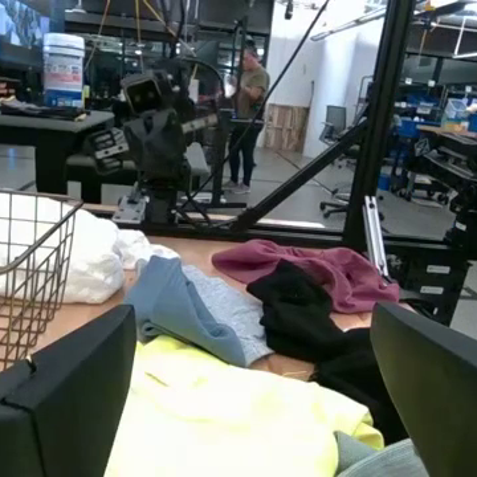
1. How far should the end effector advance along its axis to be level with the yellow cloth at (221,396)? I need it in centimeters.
14.9 centimeters
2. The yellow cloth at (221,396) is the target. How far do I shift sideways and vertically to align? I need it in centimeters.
Left 0.3 centimeters, down 14.9 centimeters
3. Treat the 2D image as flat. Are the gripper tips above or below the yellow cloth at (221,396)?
Above
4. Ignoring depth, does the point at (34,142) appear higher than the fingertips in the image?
Yes
